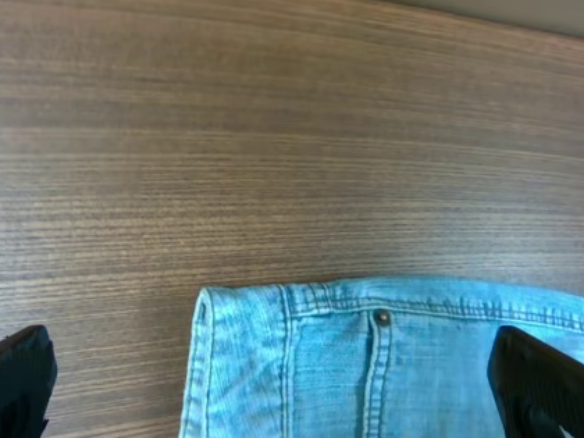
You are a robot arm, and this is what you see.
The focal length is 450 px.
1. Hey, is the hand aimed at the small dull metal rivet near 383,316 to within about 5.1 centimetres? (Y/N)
N
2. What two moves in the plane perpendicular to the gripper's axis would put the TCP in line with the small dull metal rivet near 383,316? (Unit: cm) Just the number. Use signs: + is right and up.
(5.6, -9.0)
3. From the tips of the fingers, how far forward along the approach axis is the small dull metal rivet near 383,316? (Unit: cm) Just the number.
11.0
